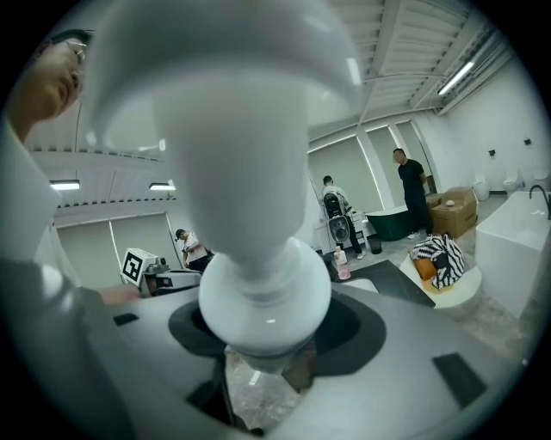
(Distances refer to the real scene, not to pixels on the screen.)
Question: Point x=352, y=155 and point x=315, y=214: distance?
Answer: I'd say 67.8in.

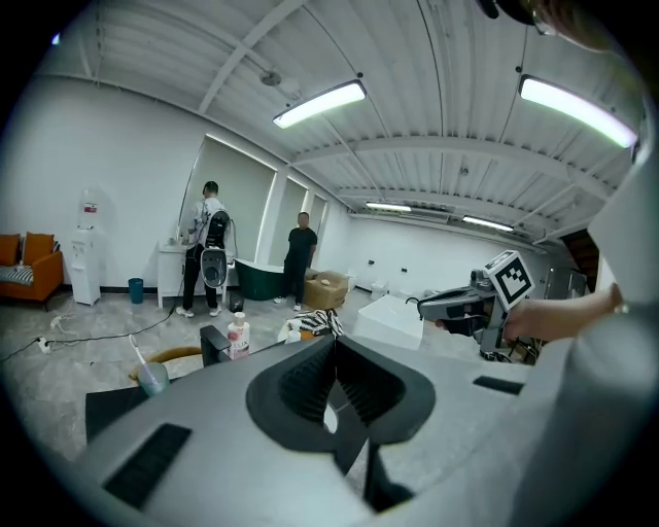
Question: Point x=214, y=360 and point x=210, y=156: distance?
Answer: I'd say 115.7in.

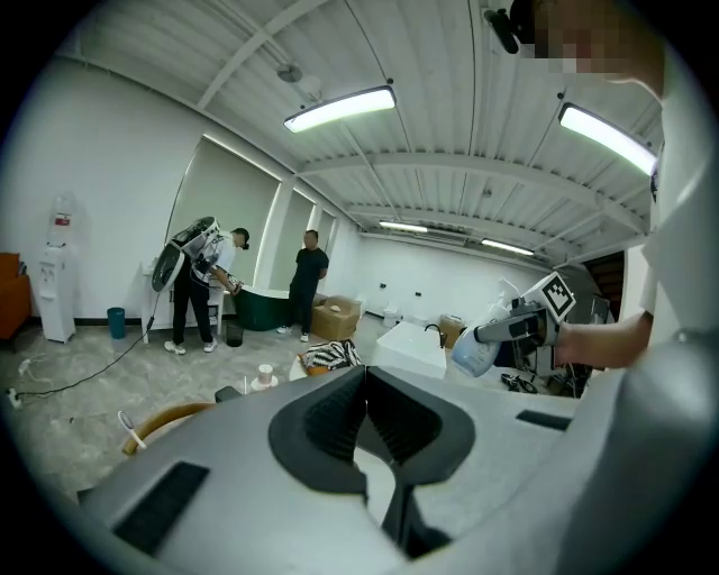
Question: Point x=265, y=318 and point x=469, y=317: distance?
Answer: I'd say 184.7in.

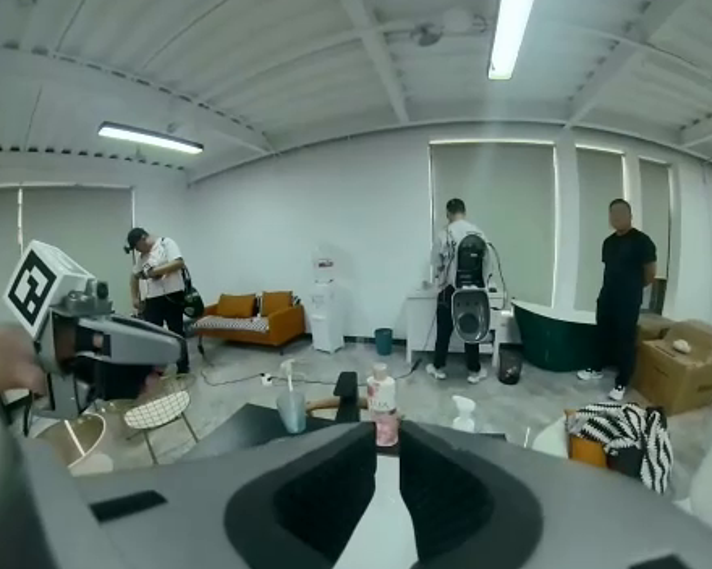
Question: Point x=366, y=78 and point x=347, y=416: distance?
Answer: I'd say 103.2in.

